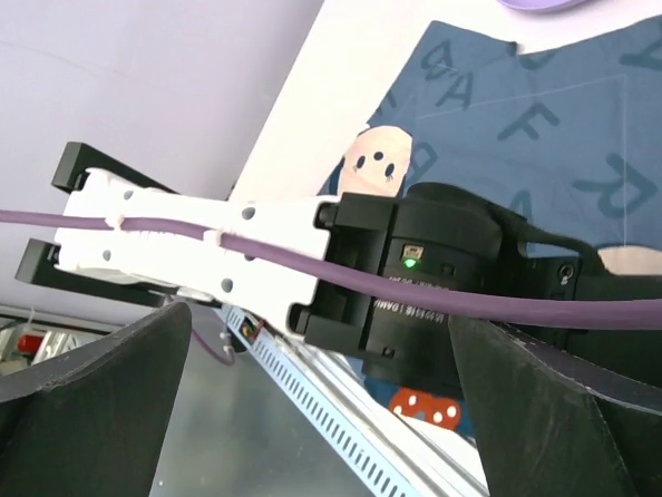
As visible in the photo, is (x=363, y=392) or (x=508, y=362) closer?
(x=508, y=362)

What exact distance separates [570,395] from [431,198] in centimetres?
11.4

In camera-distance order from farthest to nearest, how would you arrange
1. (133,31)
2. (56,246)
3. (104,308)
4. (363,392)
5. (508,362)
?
(104,308)
(133,31)
(363,392)
(56,246)
(508,362)

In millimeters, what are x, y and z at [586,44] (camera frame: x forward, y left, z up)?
(439, -260, 208)

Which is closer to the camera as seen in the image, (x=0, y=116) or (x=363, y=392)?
(x=363, y=392)

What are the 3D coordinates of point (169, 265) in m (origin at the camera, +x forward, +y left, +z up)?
(0.215, 0.080, -0.009)

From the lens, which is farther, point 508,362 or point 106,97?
point 106,97

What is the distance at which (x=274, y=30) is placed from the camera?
0.86 m

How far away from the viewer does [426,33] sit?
1.985 ft

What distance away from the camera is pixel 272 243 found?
0.19 meters

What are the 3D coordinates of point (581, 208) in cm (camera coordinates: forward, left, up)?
(39.8, -23.0, 3.6)

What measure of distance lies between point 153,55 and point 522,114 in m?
0.62

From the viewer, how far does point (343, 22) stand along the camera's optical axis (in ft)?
2.48

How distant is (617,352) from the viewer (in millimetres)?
140

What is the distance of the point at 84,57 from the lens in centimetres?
70.0

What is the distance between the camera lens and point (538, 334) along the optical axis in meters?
0.16

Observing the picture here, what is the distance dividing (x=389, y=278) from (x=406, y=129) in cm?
45.0

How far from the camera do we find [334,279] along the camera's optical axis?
6.42 inches

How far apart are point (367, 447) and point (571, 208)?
0.33 metres

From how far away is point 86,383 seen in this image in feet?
0.28

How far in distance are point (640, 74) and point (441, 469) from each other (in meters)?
0.41

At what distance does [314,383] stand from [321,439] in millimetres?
67

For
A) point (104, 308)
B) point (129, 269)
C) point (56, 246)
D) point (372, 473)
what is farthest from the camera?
point (104, 308)
